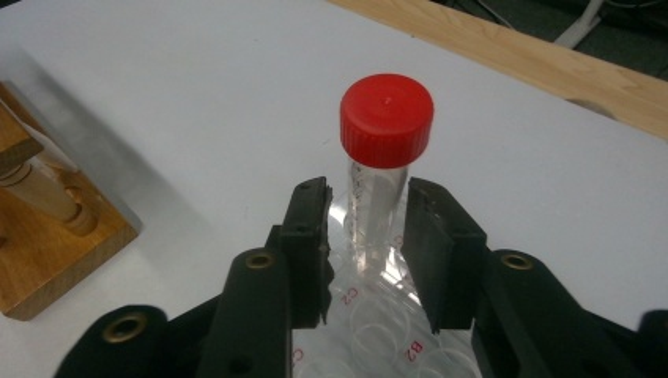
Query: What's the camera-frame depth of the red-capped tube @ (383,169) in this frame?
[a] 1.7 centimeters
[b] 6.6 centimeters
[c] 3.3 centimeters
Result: b
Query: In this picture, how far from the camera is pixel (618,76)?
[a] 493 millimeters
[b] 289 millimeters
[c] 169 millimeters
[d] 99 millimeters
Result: b
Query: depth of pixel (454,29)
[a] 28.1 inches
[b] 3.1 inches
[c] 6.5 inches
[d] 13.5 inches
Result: d
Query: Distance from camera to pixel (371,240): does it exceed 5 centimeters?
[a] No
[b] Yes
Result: b
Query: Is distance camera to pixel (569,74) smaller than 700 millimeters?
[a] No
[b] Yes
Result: b
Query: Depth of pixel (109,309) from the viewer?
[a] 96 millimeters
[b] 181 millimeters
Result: b
